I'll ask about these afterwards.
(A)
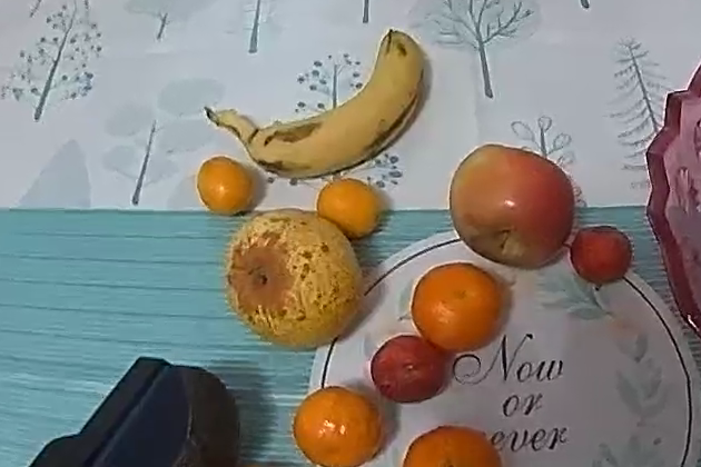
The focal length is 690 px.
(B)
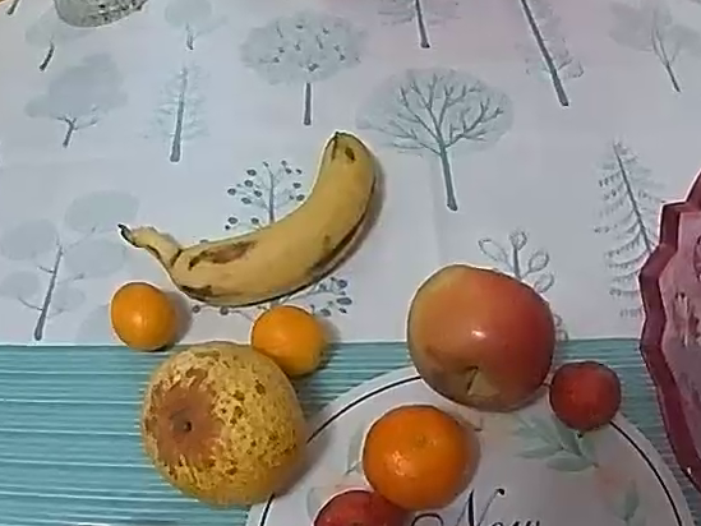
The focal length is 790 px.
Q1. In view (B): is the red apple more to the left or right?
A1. right

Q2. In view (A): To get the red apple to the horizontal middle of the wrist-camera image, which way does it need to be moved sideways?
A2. left

